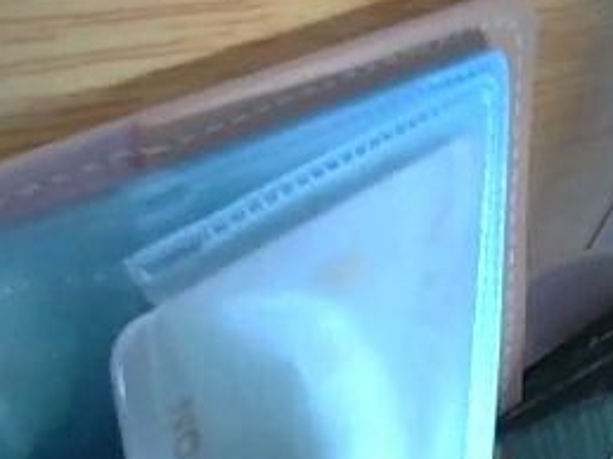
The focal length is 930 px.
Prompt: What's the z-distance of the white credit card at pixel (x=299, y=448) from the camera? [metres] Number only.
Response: 0.099

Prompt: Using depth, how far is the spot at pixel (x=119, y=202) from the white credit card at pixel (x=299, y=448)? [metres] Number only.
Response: 0.037

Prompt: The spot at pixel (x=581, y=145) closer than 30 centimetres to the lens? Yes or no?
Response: Yes.

